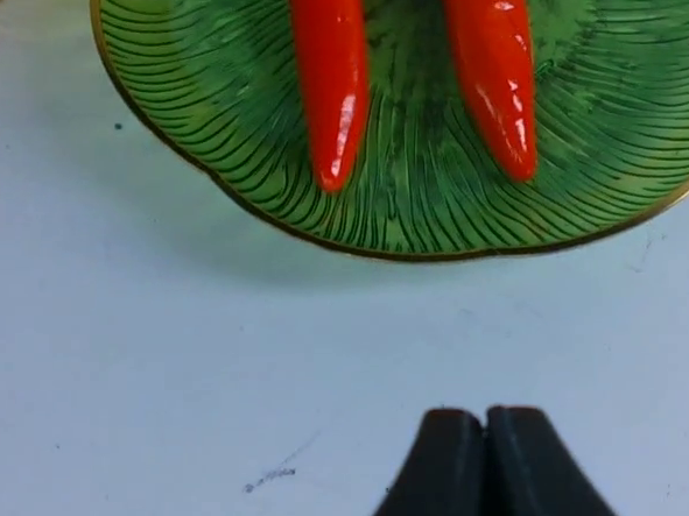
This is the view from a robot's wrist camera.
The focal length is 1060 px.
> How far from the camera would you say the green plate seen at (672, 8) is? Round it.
37 cm
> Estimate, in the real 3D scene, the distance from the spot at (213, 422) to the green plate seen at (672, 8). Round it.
22 cm
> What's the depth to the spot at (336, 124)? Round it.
35 cm
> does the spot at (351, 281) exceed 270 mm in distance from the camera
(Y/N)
Y
